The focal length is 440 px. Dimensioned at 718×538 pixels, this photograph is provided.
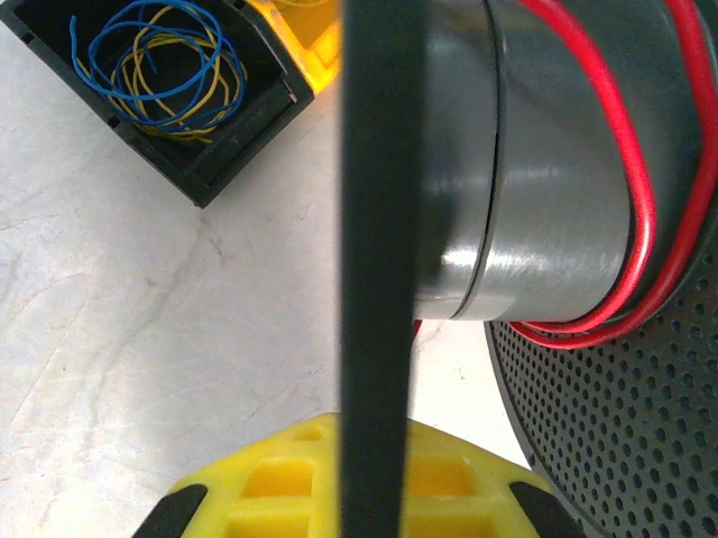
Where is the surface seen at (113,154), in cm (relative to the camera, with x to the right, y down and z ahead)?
(-19.6, -9.5, 35.8)

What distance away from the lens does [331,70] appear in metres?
0.327

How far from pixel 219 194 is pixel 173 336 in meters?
0.115

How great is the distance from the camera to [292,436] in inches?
3.09

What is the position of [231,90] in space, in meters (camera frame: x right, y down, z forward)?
(-0.095, -0.141, 0.342)

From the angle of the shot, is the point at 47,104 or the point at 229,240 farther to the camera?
the point at 47,104

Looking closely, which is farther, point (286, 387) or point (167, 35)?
point (167, 35)

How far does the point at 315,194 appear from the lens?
0.345 m

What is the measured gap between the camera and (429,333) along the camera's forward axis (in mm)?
322

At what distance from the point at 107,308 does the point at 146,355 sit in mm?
49

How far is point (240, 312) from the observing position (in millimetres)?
330

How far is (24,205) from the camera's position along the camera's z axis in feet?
1.157

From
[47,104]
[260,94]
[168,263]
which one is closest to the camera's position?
[260,94]

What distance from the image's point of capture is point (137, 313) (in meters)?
0.333

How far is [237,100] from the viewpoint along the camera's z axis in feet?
1.100

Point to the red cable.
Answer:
[642, 168]

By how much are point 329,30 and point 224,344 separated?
0.794 feet

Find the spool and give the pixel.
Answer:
(552,179)

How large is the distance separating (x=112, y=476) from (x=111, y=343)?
0.095 metres
